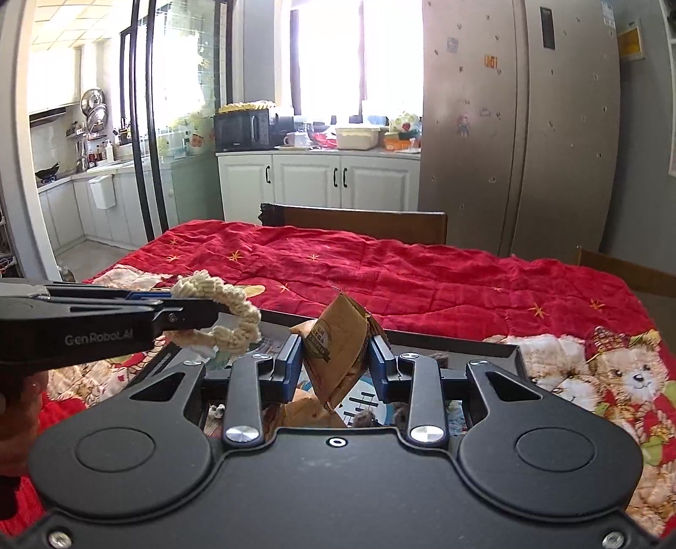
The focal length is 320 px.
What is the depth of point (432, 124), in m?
1.145
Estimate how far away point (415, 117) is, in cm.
167.5
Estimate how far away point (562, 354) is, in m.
0.273
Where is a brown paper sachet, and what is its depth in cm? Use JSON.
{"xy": [336, 340], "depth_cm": 13.1}
